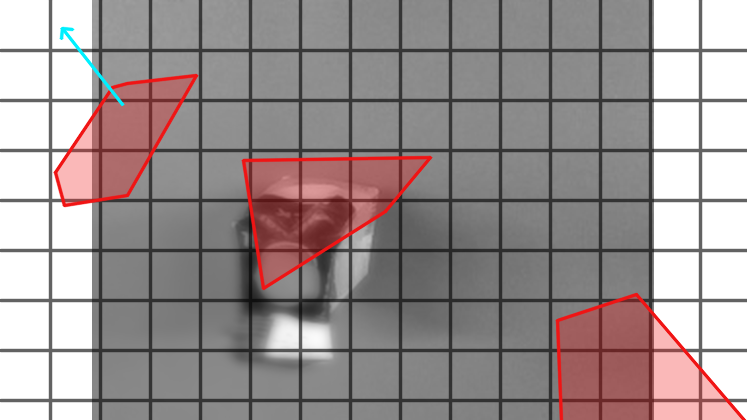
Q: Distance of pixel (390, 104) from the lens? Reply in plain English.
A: The camera sees pixel (390, 104) at a depth of 22.5 inches.
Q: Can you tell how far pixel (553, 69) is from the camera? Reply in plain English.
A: Pixel (553, 69) sits 21.9 inches from the camera.
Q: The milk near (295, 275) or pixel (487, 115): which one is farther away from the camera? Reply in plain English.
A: Comparing the milk near (295, 275) with pixel (487, 115), the object at greater depth is pixel (487, 115).
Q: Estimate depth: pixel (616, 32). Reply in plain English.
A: Pixel (616, 32) appears at a camera distance of 21.6 inches.
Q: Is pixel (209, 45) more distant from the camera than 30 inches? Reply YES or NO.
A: NO
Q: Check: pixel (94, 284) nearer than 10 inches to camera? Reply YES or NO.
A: NO
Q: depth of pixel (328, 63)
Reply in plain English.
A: Pixel (328, 63) appears at a camera distance of 22.5 inches.
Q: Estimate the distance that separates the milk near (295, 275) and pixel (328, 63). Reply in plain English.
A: The straight-line distance between the milk near (295, 275) and pixel (328, 63) is 8.8 inches.
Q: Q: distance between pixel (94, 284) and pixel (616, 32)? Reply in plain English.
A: The straight-line distance between pixel (94, 284) and pixel (616, 32) is 17.7 inches.
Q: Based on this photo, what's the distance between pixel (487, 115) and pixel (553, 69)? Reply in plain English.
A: Going straight from pixel (487, 115) to pixel (553, 69) covers 2.4 inches.
